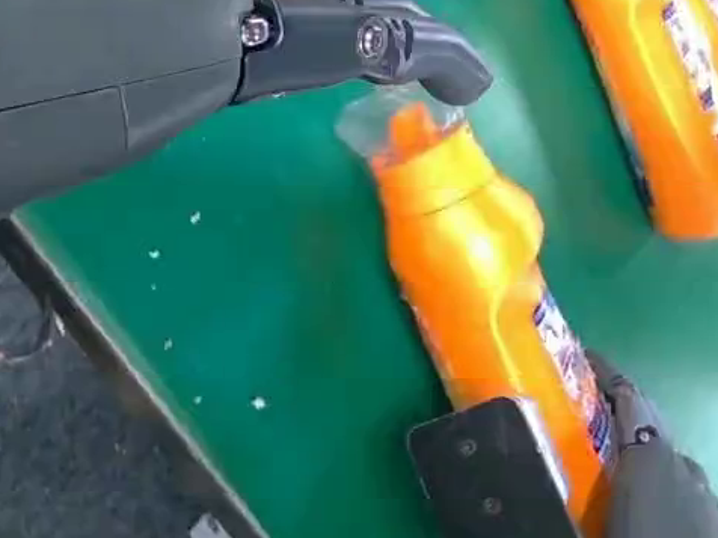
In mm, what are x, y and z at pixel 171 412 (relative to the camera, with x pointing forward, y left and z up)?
(246, 72, -55)

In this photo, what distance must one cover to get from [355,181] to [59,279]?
14.9 centimetres

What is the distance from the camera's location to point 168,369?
0.803 ft

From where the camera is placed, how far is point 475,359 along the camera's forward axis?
29.7cm

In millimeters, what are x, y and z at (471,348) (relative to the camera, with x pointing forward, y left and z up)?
(296, -50, -36)

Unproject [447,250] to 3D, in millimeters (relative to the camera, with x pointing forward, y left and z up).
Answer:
(284, -38, 8)

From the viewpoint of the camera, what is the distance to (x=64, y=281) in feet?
0.716

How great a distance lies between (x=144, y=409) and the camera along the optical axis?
245 millimetres

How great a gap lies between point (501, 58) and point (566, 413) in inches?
8.65

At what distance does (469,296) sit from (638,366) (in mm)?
261

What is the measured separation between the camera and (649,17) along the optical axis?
0.419 m

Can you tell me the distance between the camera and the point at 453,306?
29.1 cm

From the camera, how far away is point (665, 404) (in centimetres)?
50.9

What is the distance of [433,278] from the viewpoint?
0.954 feet

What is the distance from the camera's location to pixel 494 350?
0.959ft
